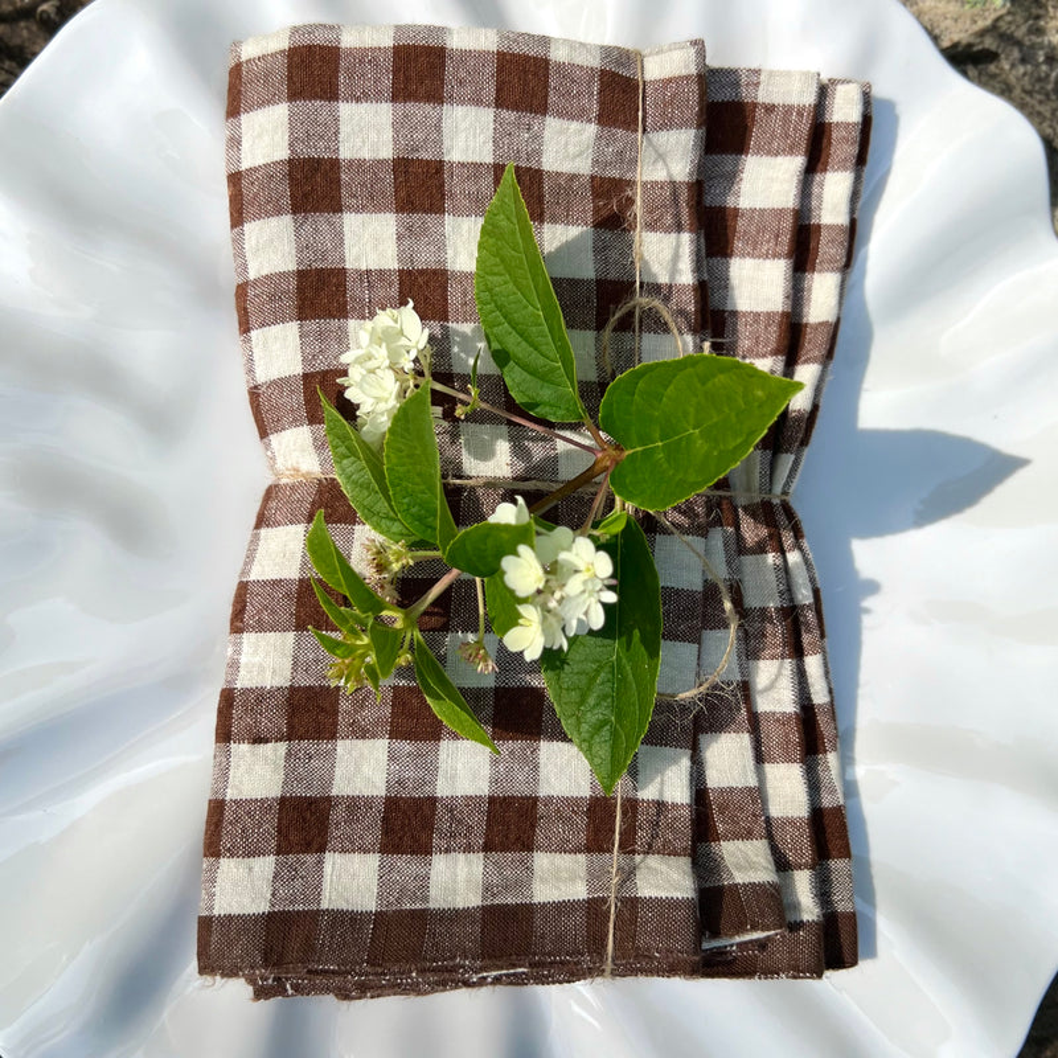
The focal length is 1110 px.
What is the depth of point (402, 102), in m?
0.297
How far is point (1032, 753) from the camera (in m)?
0.319
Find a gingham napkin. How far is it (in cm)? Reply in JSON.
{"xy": [390, 780], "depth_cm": 29.6}
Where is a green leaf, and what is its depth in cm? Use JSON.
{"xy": [614, 664], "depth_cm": 24.9}
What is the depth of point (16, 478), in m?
0.316
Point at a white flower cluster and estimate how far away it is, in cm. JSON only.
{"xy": [553, 585], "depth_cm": 22.6}
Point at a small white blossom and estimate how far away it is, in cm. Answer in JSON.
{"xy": [384, 368], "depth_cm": 25.3}
